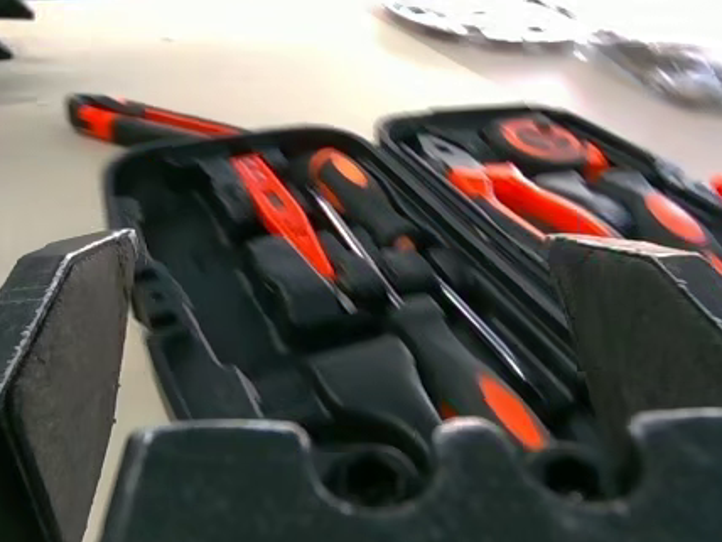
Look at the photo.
> What is the depth value of the surface at 619,140, in centimeters?
40.3
> Estimate the camera's range to the surface at 697,353. Report lengths in centimeters.
7.0
> How far back from the lens is the surface at 552,419, in centimeters?
23.5
> Compute the depth of the surface at 220,267 in camera coordinates. Report lengths in centimeters.
28.5
> Which sits closer to the camera, the surface at 339,159 or the surface at 193,357, in this frame?
surface at 193,357
